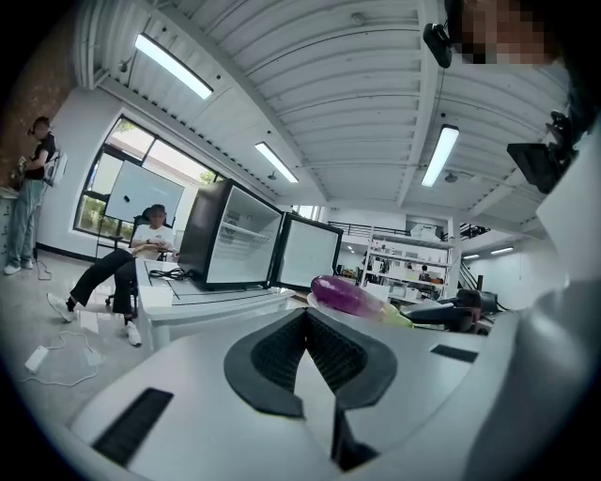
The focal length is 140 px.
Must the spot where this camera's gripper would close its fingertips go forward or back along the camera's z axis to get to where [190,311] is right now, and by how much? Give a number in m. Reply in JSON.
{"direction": "forward", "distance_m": 0.237}

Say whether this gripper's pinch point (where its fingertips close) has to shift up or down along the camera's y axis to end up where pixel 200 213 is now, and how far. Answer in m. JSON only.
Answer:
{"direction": "up", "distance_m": 0.179}

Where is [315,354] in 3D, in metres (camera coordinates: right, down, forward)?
(0.010, 0.090, 0.093)

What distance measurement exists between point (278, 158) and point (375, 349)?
2.733 m

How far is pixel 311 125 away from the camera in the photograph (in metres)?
1.810

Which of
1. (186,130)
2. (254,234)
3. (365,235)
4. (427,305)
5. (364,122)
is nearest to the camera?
(427,305)

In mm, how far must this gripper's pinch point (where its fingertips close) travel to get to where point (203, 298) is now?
553

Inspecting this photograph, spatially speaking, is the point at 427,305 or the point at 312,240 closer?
the point at 427,305

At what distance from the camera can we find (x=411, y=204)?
10.073 feet

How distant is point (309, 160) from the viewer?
8.837ft

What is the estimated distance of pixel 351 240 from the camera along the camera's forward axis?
14.118 feet

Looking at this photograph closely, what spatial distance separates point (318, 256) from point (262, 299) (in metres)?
0.451

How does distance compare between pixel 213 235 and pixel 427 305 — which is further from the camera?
pixel 213 235

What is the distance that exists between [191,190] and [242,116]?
211.6cm

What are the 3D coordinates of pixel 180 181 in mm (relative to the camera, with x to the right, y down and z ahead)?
(-2809, -1344, 2573)

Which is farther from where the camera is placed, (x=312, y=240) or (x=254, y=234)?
(x=312, y=240)

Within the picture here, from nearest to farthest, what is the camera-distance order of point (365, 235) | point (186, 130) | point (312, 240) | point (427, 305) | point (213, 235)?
1. point (427, 305)
2. point (213, 235)
3. point (312, 240)
4. point (186, 130)
5. point (365, 235)

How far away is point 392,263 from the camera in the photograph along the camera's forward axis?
110.41 inches

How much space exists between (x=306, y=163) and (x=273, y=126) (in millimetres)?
1095

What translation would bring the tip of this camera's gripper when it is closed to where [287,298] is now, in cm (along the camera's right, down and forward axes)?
(-9.8, 32.9, 77.0)

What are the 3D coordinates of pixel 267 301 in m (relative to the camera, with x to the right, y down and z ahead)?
(-0.174, 0.311, 0.671)

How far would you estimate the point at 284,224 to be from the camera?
0.862 meters

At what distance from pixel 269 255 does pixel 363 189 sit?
10.619 ft

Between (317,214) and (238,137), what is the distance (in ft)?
9.999

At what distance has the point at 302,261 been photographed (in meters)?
0.893

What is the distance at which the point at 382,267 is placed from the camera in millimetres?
2854

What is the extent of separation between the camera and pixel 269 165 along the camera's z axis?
123.92 inches
